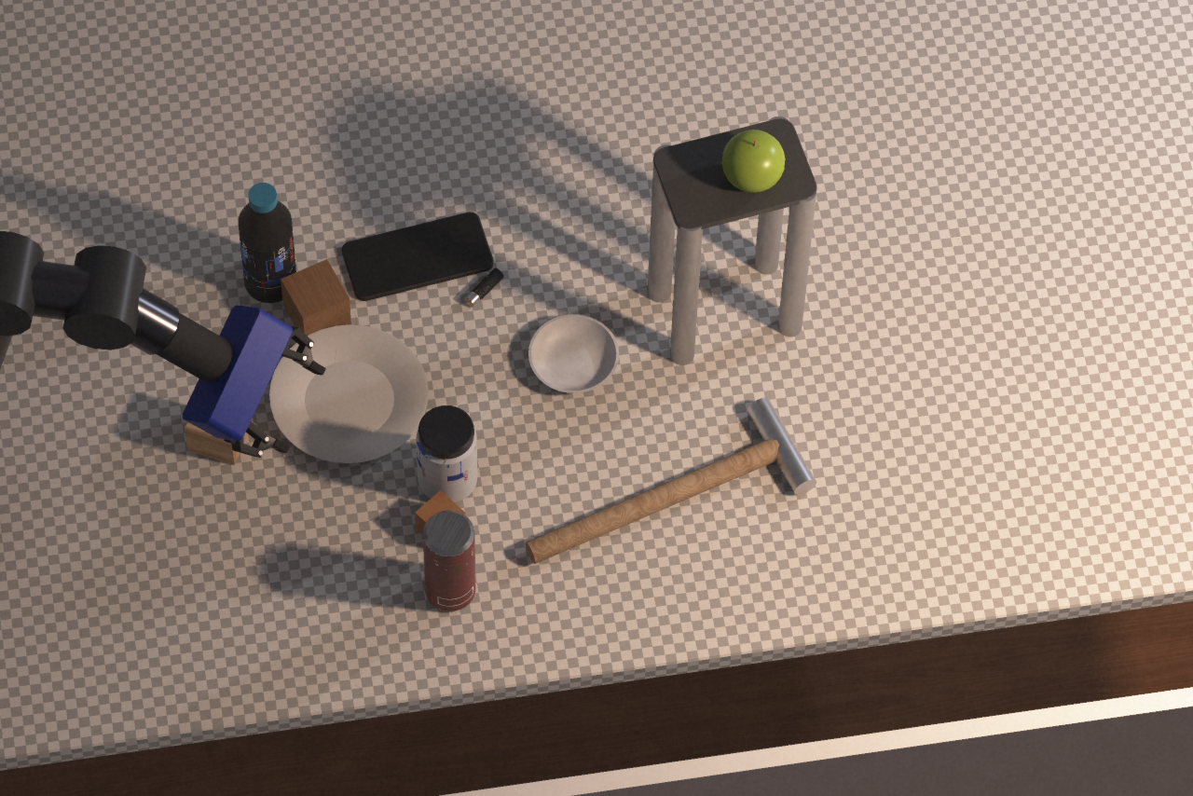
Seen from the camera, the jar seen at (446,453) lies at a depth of 4.74 metres.
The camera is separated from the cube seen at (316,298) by 4.89 metres.
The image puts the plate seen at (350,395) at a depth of 4.89 metres.
